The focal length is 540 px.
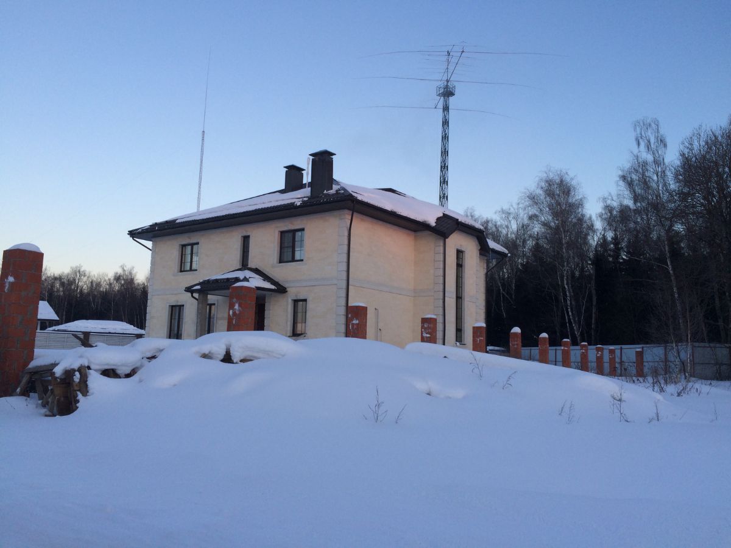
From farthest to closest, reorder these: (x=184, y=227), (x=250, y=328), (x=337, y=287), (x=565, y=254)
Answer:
1. (x=565, y=254)
2. (x=184, y=227)
3. (x=337, y=287)
4. (x=250, y=328)

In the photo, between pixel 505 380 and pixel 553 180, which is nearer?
pixel 505 380

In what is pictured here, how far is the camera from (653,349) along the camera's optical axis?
24.1 m

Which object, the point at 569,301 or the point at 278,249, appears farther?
the point at 569,301

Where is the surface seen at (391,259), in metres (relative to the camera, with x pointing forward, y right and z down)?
(17.80, 0.88, -0.50)

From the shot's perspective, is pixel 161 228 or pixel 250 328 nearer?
pixel 250 328

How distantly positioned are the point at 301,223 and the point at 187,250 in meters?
5.61

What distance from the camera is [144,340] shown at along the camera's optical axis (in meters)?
7.64

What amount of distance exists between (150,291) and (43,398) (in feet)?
48.8

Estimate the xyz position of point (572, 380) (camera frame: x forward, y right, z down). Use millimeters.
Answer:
(7109, 2756, 1420)

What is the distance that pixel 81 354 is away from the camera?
22.3 ft

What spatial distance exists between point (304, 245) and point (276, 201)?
189 cm

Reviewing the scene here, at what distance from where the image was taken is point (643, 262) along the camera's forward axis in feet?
90.2

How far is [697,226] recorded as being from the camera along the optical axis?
2206 cm

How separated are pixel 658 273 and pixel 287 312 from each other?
61.4 feet

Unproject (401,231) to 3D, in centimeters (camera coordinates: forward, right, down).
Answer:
(1834, 122, -145)

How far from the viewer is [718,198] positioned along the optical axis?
21.4 meters

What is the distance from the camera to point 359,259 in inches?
645

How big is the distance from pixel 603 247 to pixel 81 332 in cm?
3388

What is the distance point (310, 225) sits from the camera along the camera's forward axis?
16.8 meters

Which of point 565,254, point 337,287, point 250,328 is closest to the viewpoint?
point 250,328

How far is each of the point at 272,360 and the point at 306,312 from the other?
9.89m

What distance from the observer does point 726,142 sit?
854 inches
